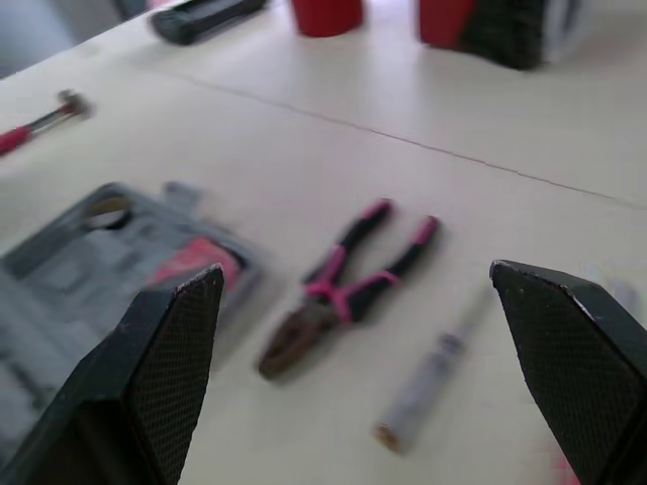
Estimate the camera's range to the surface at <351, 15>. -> It's about 54.7 cm away.
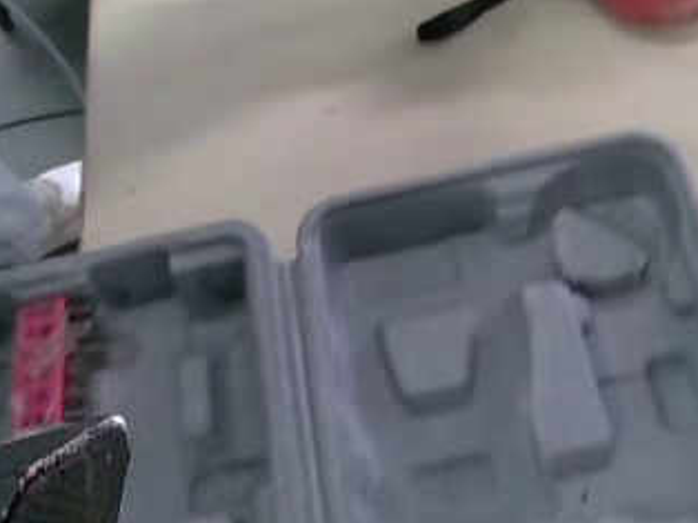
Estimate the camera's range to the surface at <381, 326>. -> It's about 26.9 cm away.
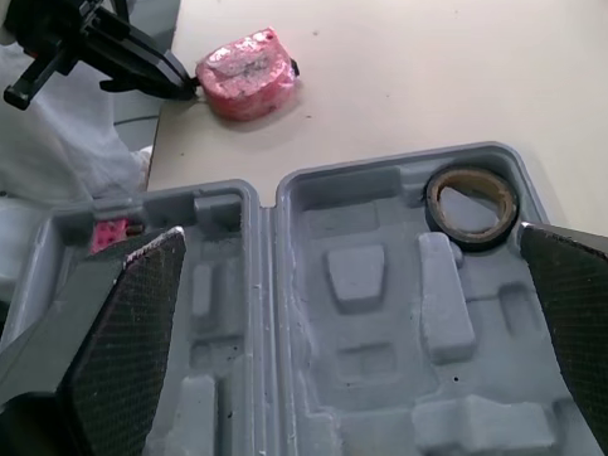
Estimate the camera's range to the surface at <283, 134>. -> It's about 29.0 cm away.
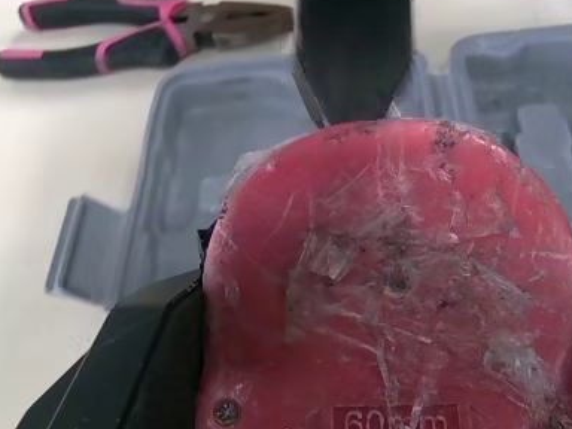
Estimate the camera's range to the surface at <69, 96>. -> It's about 30.6 cm away.
